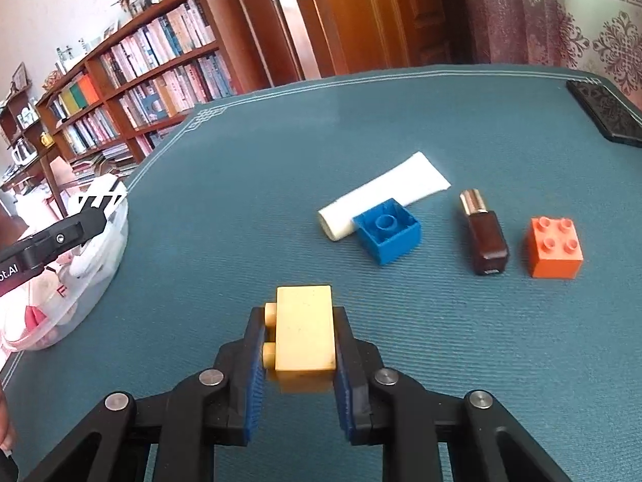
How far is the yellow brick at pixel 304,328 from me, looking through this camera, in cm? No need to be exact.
The yellow brick at pixel 304,328 sits 10 cm from the camera.

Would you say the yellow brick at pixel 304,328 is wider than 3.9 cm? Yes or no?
no

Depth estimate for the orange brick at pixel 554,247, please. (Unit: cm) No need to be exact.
The orange brick at pixel 554,247 sits 13 cm from the camera.

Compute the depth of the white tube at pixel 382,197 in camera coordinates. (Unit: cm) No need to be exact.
The range from the camera to the white tube at pixel 382,197 is 21 cm.

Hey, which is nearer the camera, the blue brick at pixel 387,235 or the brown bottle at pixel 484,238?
Looking at the blue brick at pixel 387,235 and the brown bottle at pixel 484,238, the camera sits closer to the brown bottle.

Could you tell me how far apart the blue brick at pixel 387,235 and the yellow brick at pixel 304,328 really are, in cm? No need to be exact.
Straight-line distance, the blue brick at pixel 387,235 to the yellow brick at pixel 304,328: 11 cm.

